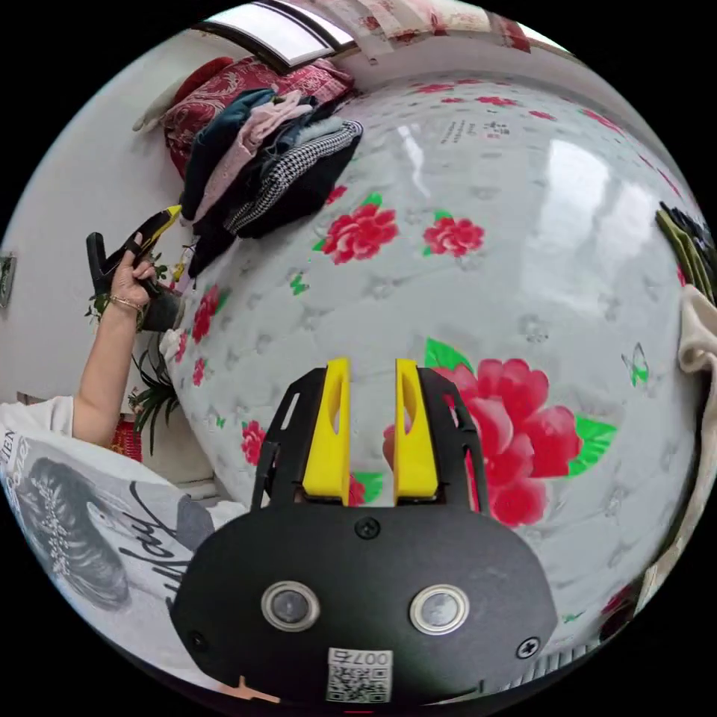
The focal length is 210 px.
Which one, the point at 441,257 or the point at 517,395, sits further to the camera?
the point at 441,257

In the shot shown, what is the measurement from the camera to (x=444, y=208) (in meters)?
0.286

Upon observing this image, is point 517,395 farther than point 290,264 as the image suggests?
No

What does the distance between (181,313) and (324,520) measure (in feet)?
3.775

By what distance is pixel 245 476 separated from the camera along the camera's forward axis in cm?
36.6

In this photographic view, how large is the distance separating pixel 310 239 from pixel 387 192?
0.200 metres

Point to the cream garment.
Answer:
(698, 328)

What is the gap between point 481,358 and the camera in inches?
8.86

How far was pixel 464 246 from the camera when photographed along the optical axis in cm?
26.0

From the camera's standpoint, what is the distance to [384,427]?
0.864 ft

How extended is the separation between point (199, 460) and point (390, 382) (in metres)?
1.837

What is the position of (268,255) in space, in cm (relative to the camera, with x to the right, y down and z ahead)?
(-24.7, -29.8, 49.3)

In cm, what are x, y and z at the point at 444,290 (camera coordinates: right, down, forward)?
(11.5, -10.2, 26.3)

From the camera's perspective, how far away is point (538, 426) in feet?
0.586

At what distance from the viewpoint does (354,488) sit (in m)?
0.263

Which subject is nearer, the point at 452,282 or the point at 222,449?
the point at 452,282

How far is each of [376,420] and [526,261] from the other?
0.996ft

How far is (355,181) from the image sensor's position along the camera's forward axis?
0.412 m
